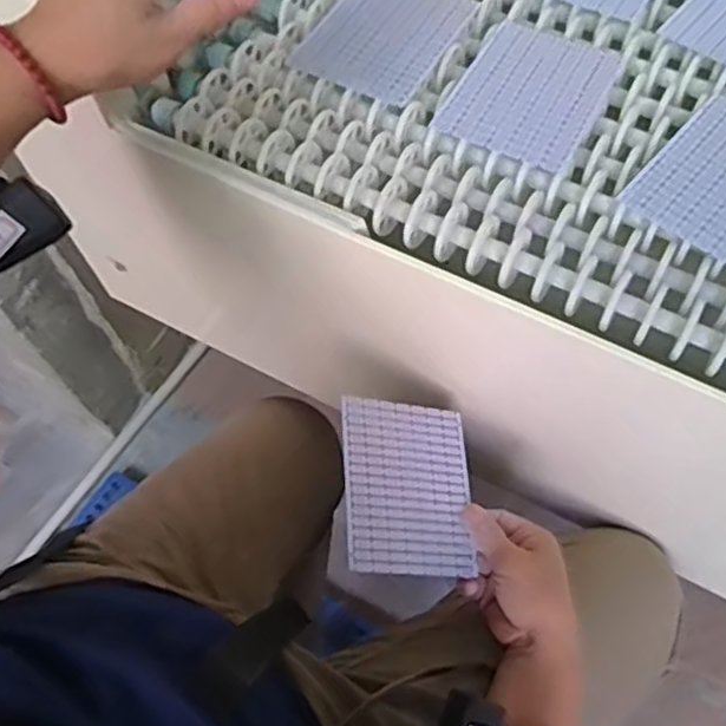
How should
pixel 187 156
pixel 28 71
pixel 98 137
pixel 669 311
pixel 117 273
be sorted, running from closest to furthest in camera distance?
pixel 28 71, pixel 669 311, pixel 187 156, pixel 98 137, pixel 117 273

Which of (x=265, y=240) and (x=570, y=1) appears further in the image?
(x=265, y=240)

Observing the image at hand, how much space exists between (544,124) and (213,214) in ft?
1.139

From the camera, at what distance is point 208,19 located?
422 millimetres

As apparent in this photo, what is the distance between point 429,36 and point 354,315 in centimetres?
27.6

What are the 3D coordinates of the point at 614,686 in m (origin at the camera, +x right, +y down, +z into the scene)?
(0.198, 0.256, 0.582)

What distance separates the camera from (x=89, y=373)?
138.0 centimetres

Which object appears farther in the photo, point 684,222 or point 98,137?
point 98,137

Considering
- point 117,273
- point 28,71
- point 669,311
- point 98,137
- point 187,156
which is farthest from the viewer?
point 117,273

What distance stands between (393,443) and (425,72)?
0.281m

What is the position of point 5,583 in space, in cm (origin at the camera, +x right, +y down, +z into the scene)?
(-24.9, 15.5, 54.6)

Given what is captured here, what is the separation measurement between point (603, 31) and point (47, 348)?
0.988 meters

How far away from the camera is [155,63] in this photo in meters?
0.419

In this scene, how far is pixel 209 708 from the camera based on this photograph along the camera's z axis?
1.416 feet

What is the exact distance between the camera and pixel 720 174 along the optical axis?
51.2cm

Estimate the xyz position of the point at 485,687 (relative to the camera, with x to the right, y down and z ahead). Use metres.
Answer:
(0.084, 0.223, 0.511)

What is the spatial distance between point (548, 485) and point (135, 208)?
481mm

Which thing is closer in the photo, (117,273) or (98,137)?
(98,137)

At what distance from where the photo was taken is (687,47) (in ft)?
1.920

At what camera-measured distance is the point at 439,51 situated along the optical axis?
1.958 ft

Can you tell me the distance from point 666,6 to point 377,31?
0.236 metres

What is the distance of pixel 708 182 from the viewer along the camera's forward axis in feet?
1.668

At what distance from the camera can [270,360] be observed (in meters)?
0.804
